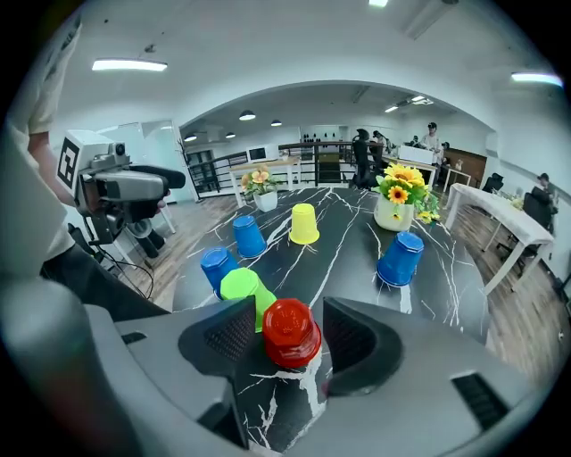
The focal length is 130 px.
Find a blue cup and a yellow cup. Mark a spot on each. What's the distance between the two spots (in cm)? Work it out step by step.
Blue cup: pixel (251, 242), depth ≈ 28.5 cm
Yellow cup: pixel (304, 232), depth ≈ 30.6 cm
Offset across the image ≈ 12.0 cm
Depth offset = 30.6 − 28.5 = 2.1 cm
Total distance = √(offset across the image² + depth offset²) = √(12.0² + 2.1²) = 12.2 cm
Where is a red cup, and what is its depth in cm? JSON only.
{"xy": [292, 336], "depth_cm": 9.9}
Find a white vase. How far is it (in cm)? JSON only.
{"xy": [266, 202], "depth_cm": 46.1}
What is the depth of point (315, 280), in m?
0.232
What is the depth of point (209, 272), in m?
0.184
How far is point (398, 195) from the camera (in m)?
0.219
